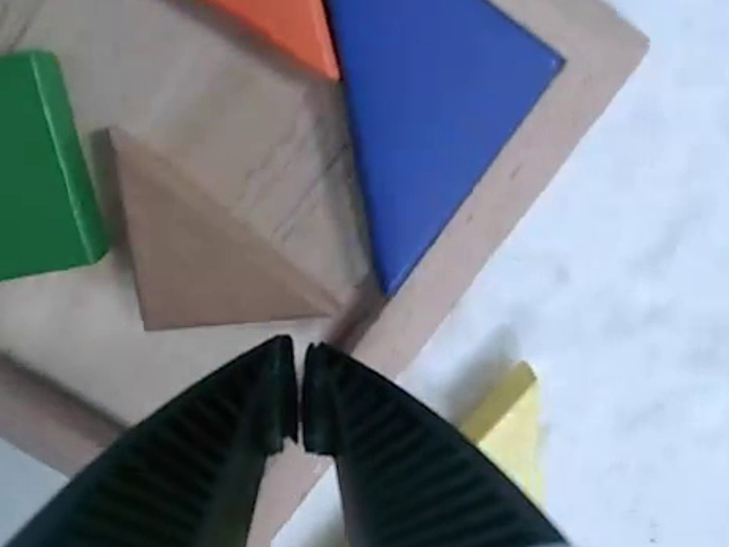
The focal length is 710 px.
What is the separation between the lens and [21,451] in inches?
5.52

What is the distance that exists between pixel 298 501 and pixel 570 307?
63 mm

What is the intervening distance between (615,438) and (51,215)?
11.3 cm

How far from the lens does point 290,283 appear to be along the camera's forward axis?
12.5 cm

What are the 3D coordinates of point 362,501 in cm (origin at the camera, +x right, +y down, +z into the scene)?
(0.0, 2.9, 9.1)

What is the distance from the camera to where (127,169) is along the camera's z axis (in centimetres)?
12.0

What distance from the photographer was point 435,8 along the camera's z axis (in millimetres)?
114

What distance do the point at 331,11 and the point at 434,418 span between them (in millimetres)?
65

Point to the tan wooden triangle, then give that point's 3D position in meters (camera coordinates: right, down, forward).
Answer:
(204, 247), at (-0.028, -0.005, 0.123)

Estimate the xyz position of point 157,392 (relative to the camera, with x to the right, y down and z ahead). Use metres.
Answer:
(-0.040, 0.023, 0.136)

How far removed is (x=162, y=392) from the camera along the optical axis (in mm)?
136

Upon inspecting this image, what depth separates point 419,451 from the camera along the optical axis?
99 millimetres

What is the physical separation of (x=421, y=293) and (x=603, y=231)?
35 mm

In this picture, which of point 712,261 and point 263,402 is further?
point 712,261

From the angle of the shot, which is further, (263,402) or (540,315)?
(540,315)

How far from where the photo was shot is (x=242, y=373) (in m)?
0.11

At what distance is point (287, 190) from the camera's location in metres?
0.13
